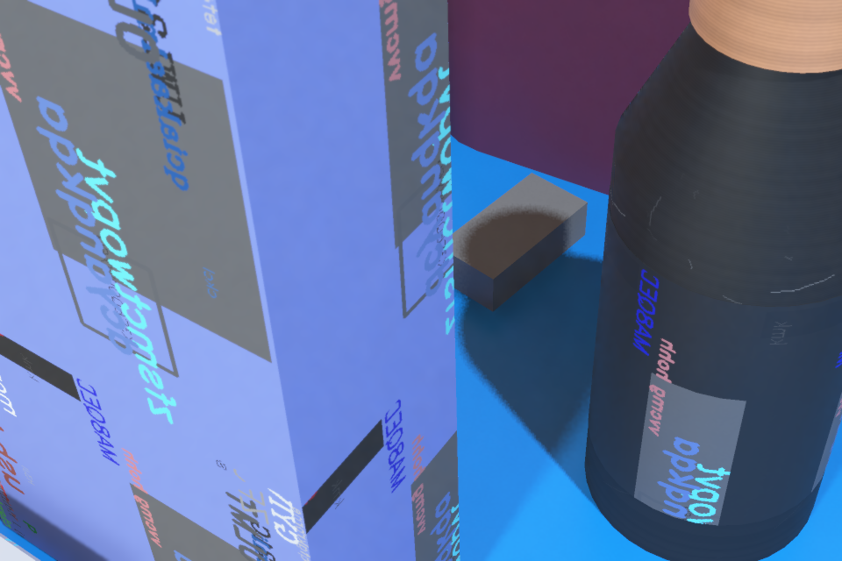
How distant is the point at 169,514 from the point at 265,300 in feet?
0.242

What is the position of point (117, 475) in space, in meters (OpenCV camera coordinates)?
(-0.051, 0.033, 0.211)

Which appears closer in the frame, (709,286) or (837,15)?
(837,15)

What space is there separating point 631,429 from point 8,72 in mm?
136

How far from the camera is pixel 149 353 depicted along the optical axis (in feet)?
0.574

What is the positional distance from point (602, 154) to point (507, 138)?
0.094 feet

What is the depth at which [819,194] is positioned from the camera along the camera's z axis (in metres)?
0.191

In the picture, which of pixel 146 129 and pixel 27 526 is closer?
pixel 146 129

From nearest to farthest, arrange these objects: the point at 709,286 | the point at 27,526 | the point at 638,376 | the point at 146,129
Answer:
the point at 146,129
the point at 709,286
the point at 638,376
the point at 27,526

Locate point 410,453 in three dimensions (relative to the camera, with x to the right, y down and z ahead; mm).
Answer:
(-2, 28, 202)

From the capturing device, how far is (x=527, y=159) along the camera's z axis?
0.345m

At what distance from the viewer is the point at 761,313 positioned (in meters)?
0.203

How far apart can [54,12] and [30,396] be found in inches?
3.68

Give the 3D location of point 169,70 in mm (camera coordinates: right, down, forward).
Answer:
(-26, -22, 131)

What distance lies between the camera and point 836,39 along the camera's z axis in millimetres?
178

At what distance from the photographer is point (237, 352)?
0.524 ft

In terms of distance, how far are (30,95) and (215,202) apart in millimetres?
29

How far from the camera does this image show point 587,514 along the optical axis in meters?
0.265

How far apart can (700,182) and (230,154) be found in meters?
0.088

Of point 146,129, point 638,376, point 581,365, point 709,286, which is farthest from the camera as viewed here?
point 581,365

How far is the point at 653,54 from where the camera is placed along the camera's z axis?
30.2cm

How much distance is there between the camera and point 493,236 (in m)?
0.312
